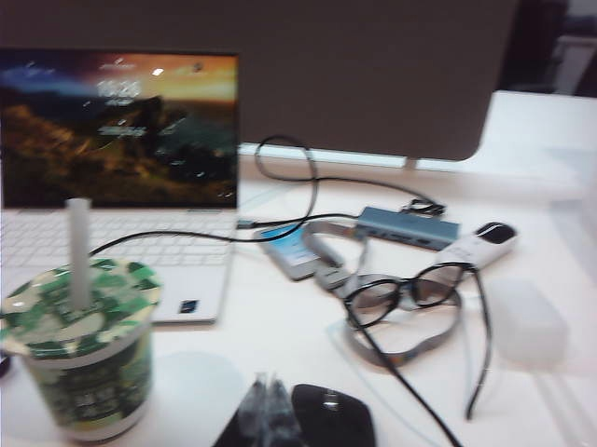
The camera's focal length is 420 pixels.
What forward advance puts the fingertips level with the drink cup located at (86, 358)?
~8.6 centimeters
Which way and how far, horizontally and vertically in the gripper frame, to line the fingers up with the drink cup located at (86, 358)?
left by 10.5 centimeters, down by 9.3 centimeters
